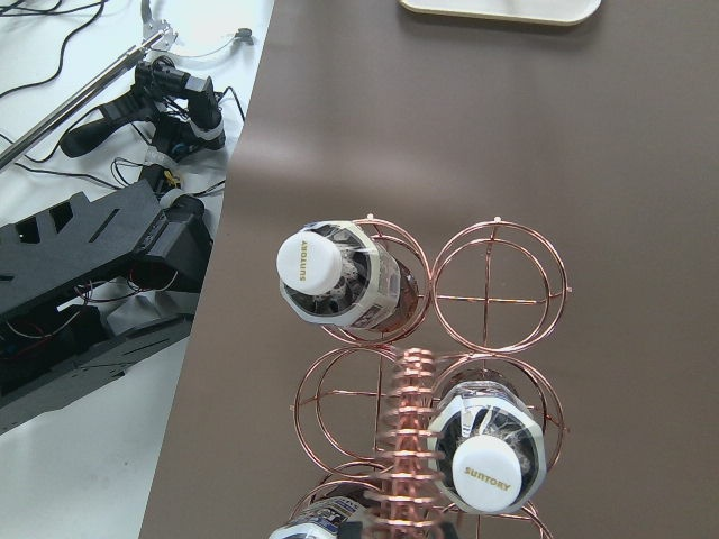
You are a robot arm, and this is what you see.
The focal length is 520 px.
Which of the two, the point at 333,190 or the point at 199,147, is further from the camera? the point at 199,147
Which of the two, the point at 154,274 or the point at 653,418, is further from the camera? the point at 154,274
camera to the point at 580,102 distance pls about 21.3 inches
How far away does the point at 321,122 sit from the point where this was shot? about 22.6 inches
